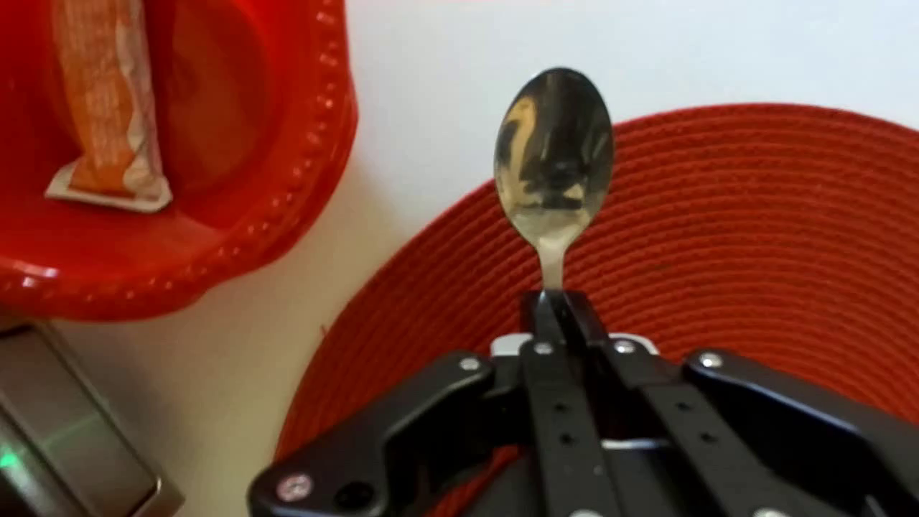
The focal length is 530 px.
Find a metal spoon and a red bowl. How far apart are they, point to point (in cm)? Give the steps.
Metal spoon: at (554, 154), depth: about 15.6 cm
Red bowl: at (305, 166), depth: about 14.4 cm
Gap in the image plane: about 7.0 cm
Depth gap = 15.6 - 14.4 = 1.2 cm
Straight-line distance = sqrt(gap in the image plane^2 + depth gap^2) = sqrt(7.0^2 + 1.2^2) = 7.1 cm
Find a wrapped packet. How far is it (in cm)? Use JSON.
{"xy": [107, 107], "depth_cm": 17.2}
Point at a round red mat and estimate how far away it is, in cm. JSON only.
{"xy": [732, 259], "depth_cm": 19.7}
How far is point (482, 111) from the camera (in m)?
0.189
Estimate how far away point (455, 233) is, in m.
0.194
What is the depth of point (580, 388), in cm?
10.5
